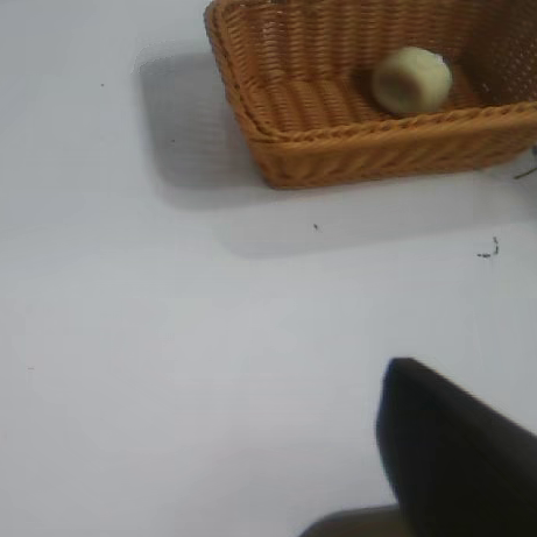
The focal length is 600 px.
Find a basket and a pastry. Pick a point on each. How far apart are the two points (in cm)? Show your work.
Basket: at (361, 145), depth ≈ 38.0 cm
Pastry: at (410, 79), depth ≈ 46.0 cm
Offset in the image plane ≈ 8.9 cm
Depth offset = 46.0 - 38.0 = 8.0 cm
Straight-line distance = sqrt(offset in the image plane^2 + depth offset^2) = sqrt(8.9^2 + 8.0^2) = 12.0 cm
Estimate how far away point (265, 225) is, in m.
0.428
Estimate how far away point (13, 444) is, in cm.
33.9
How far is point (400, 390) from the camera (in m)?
0.113
